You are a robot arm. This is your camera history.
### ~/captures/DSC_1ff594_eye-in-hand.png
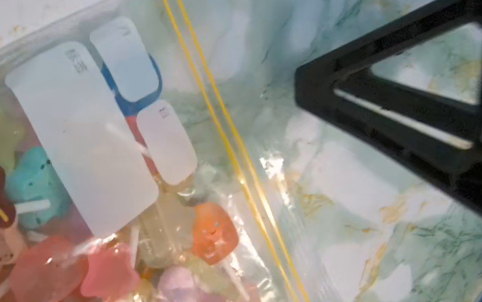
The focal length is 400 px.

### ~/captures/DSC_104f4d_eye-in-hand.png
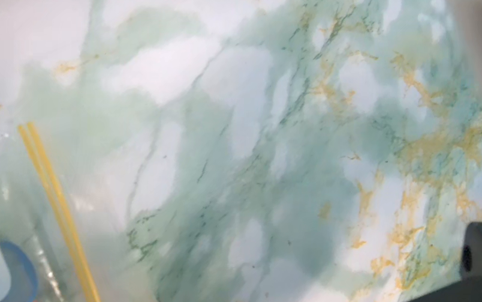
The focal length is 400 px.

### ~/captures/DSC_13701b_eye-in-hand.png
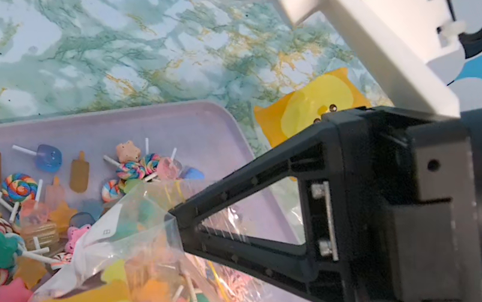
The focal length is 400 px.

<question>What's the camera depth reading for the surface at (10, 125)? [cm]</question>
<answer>29.2 cm</answer>
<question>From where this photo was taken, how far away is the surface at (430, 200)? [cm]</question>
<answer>12.6 cm</answer>
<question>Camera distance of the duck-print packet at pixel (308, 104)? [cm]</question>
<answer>42.5 cm</answer>
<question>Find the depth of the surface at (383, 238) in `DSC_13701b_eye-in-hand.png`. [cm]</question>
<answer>13.7 cm</answer>
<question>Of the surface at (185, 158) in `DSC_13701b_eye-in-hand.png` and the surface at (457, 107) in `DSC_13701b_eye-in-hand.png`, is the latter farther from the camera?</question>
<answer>Nope</answer>
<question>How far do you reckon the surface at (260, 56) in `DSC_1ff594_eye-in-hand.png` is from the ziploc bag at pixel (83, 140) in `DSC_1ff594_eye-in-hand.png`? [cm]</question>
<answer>9.6 cm</answer>
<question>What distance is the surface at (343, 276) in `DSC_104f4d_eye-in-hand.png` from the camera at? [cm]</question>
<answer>20.9 cm</answer>
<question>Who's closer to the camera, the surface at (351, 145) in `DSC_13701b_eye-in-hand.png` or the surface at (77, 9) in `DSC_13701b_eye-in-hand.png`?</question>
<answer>The surface at (351, 145) in `DSC_13701b_eye-in-hand.png`</answer>
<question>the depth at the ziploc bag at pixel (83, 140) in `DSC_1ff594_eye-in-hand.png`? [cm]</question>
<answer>12.2 cm</answer>
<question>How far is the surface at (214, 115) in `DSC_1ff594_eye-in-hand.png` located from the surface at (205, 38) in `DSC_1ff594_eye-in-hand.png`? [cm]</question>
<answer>2.9 cm</answer>
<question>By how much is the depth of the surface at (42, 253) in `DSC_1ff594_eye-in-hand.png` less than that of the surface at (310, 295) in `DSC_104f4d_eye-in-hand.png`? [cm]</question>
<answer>8.2 cm</answer>
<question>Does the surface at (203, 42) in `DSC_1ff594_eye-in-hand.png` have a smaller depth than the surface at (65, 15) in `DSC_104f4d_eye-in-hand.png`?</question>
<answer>Nope</answer>
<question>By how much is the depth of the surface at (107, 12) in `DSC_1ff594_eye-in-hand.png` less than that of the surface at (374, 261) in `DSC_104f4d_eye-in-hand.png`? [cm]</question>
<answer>8.3 cm</answer>
